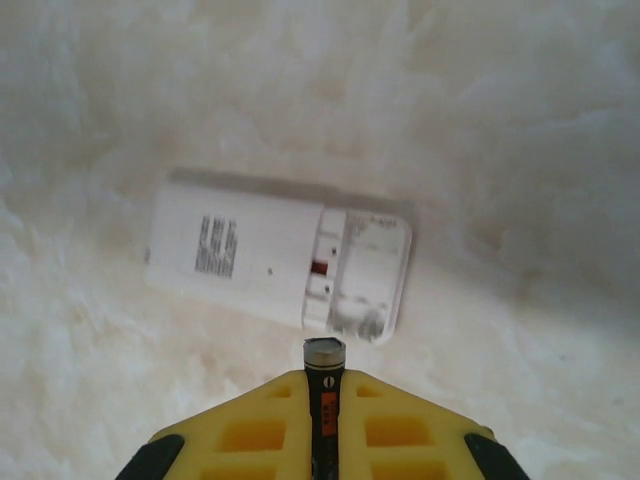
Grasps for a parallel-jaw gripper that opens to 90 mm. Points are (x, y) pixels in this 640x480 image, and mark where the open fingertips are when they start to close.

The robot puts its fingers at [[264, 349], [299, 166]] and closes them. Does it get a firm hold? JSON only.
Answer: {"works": true}

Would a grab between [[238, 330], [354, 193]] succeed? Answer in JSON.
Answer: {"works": true}

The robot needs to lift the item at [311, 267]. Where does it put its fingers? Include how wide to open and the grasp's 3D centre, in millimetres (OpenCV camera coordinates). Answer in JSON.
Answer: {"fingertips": [[251, 333], [280, 175]], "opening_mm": 75, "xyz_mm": [-25, 5, 184]}

